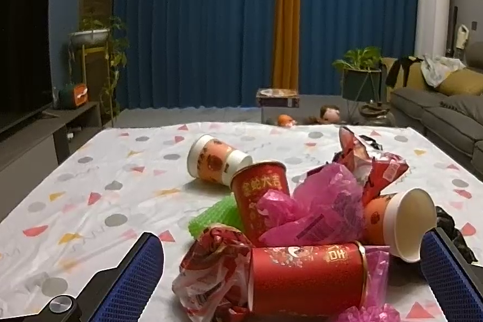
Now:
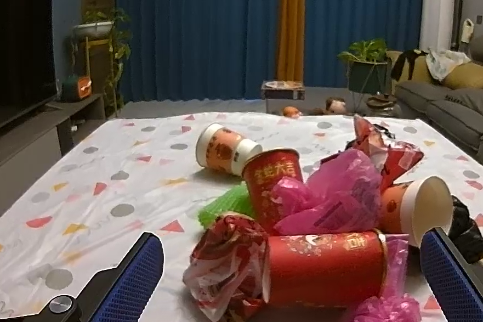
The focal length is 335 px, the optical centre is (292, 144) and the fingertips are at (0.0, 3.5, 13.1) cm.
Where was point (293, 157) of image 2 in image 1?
[280, 170]
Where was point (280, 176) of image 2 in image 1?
[267, 189]
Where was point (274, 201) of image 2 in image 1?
[260, 213]
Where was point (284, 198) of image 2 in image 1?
[270, 211]
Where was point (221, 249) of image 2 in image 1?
[208, 260]
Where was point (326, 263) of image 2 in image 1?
[307, 274]
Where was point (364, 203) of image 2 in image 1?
[346, 217]
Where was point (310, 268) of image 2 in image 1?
[292, 279]
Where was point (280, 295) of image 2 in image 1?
[264, 305]
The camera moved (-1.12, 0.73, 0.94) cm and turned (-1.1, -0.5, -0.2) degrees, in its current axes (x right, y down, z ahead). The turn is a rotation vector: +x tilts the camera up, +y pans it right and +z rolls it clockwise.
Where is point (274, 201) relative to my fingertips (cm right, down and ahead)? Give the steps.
Match in image 1: (260, 213)
Lens distortion: small
Corrected for the turn = (260, 213) rotated by (1.1, 0.5, 0.2) degrees = (263, 206)
Parallax in x = 263 - 274 = -11 px
Pixels from centre = 263 - 292 = -29 px
Depth = (focal length × move right - pixels from centre × move ahead) / parallax = (335 × (-1.12) - (-29) × 0.94) / (-11) = (-375.2 - (-27.26)) / (-11) = -347.94 / (-11) = 31.6 cm
Right of the camera = (x - centre x) × depth / focal length = (274 - 292) × 31.6 / 335 = -1.7 cm
Down from the camera = (y - centre y) × depth / focal length = (201 - 144) × 31.6 / 335 = 5.4 cm
Offset = (right, down, depth) - fingertips = (-1.7, 5.4, 31.6) - (0.0, 3.5, 13.1) = (-1.7, 1.9, 18.5) cm
Between the fingers? no
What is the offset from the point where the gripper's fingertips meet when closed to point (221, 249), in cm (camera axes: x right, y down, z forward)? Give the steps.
Match in image 1: (208, 260)
Lens distortion: too large to triangulate
Estimated depth ≈ 26.0 cm
Right of the camera ≈ -5.8 cm
Down from the camera ≈ 8.5 cm
Offset = (right, down, depth) - fingertips = (-5.8, 8.5, 26.0) - (0.0, 3.5, 13.1) = (-5.8, 5.0, 12.9) cm
Between the fingers? no
